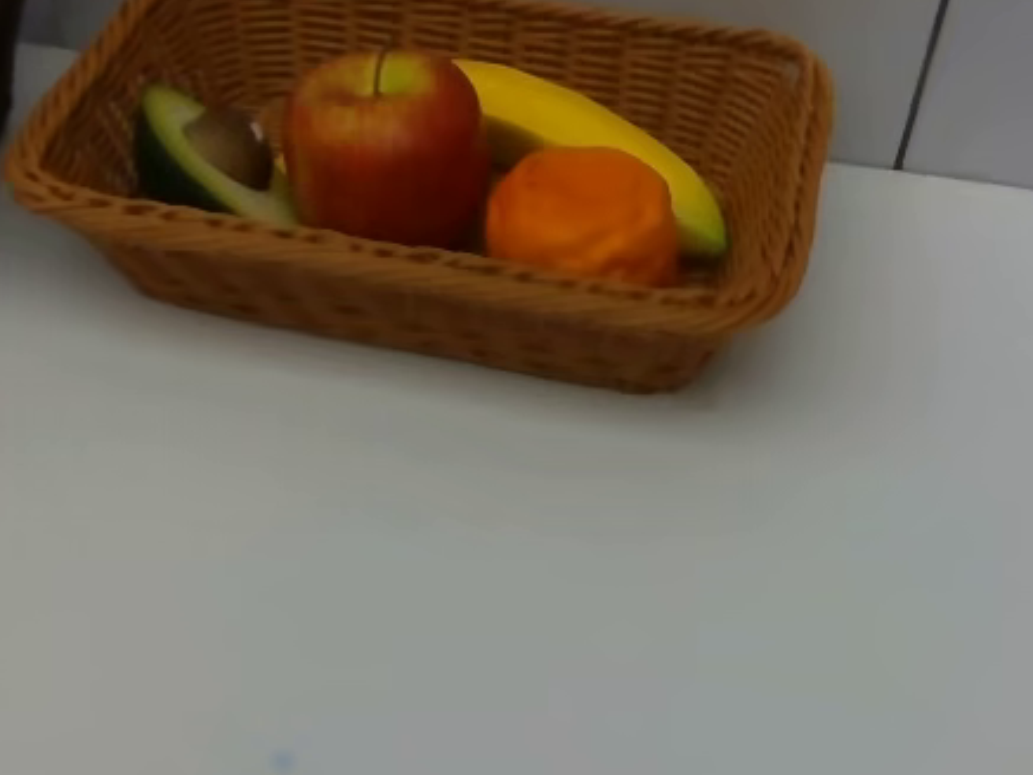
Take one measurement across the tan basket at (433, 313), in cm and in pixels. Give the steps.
Physical size ~ 29.2 cm
Opposite edges: (41, 102), (813, 231)
Apparent size = sqrt((813 - 41)**2 + (231 - 102)**2) = 783 px
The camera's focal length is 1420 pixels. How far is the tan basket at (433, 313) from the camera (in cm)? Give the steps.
Depth = focal length * physical size / apparent size = 1420 * 29.2 / 783 = 53.0 cm
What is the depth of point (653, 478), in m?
0.53
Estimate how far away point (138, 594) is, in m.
0.48
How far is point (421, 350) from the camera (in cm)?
55.9
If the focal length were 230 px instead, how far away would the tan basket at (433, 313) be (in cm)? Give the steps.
Depth = focal length * physical size / apparent size = 230 * 29.2 / 783 = 8.6 cm
